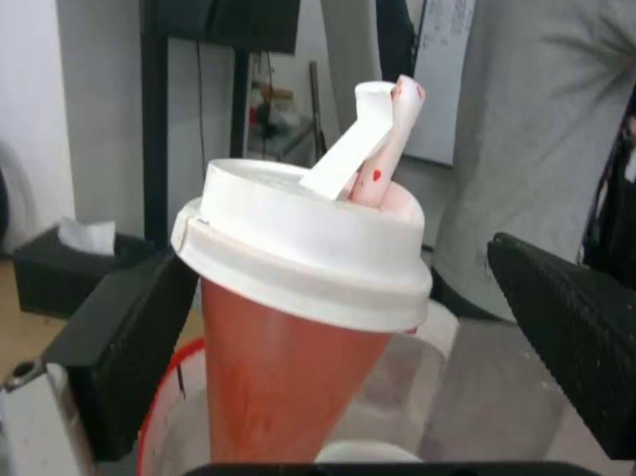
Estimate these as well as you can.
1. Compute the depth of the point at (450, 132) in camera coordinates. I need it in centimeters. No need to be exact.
It's about 230cm away.
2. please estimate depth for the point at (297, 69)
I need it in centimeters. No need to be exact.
Approximately 263cm.
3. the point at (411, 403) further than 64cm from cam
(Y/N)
N
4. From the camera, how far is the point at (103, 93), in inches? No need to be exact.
The camera is 28in from the point at (103, 93).
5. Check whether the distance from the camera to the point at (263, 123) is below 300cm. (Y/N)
Y
